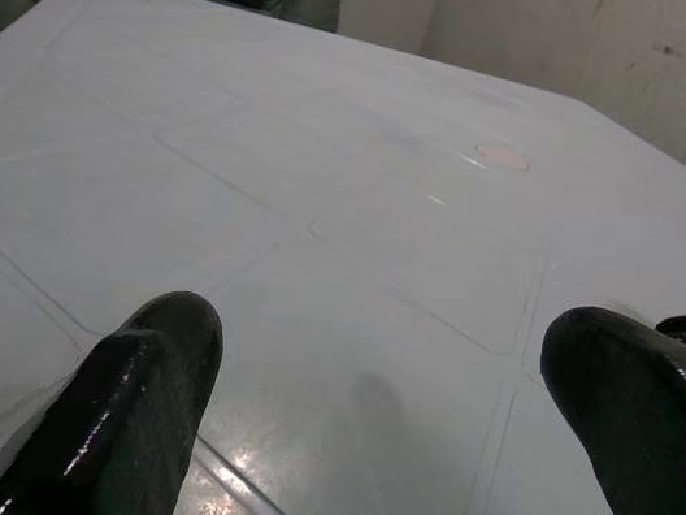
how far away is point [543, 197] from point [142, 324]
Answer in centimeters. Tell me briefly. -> About 35.0 cm apart.
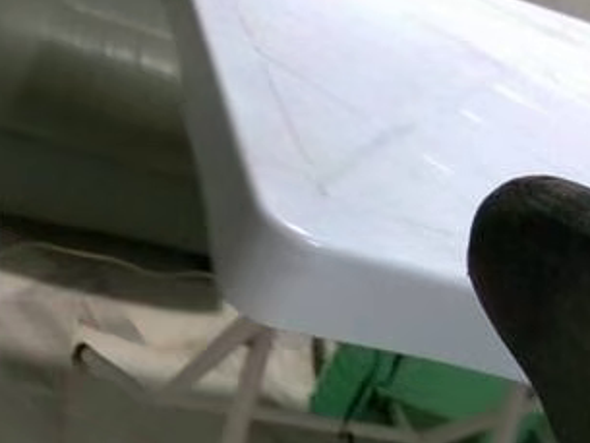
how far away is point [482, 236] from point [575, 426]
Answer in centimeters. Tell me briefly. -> About 2.6 cm apart.
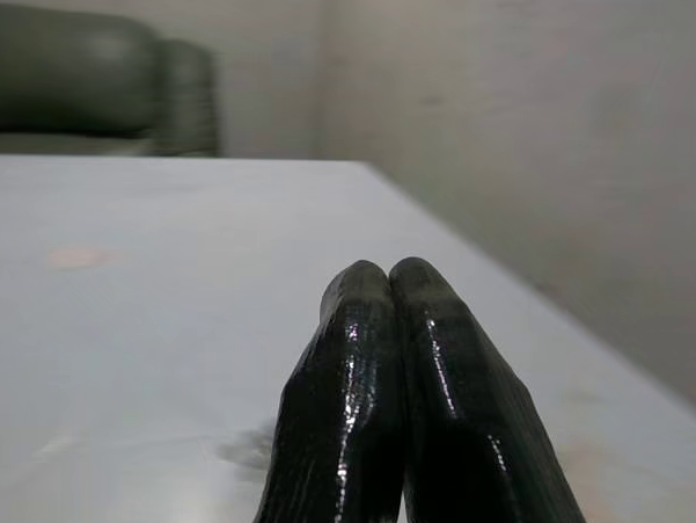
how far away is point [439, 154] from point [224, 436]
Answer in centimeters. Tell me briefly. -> About 77.6 cm apart.
